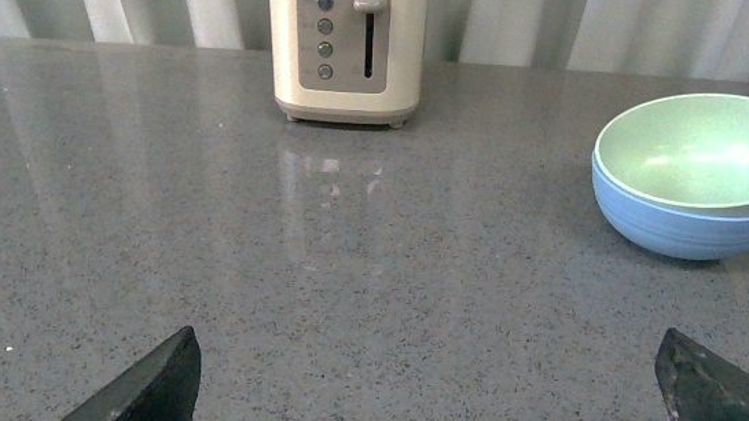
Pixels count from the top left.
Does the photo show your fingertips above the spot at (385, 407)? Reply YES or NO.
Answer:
YES.
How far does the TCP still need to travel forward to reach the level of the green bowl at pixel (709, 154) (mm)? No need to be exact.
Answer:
About 324 mm.
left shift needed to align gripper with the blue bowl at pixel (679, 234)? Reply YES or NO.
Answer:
NO.
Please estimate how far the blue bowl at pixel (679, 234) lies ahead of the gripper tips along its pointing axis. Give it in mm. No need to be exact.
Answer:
About 228 mm.
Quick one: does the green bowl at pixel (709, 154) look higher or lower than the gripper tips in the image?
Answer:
Higher.
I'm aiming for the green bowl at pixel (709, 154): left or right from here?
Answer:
Right.
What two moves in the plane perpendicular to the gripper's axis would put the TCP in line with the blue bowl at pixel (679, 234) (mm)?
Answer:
Right: 191 mm; down: 109 mm.
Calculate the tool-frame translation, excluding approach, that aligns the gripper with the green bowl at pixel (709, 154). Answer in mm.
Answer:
Right: 258 mm; down: 92 mm.
